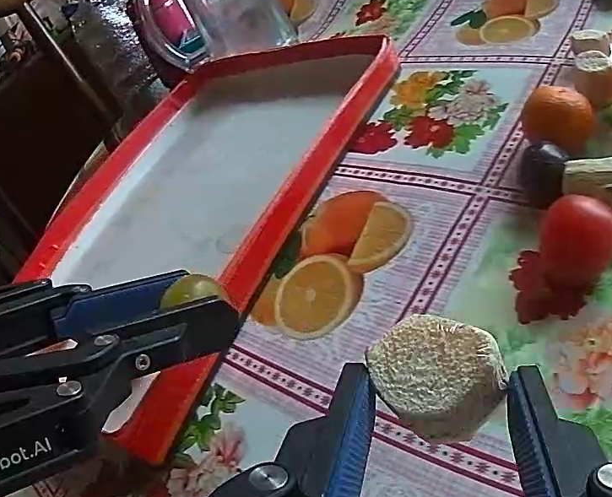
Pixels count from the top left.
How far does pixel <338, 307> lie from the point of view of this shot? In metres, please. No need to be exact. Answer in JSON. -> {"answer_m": 0.23}
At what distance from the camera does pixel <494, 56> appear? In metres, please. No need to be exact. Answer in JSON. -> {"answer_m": 0.31}
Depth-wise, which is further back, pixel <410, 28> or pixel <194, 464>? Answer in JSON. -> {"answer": "pixel <410, 28>"}
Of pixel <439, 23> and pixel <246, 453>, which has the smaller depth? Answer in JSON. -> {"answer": "pixel <246, 453>"}
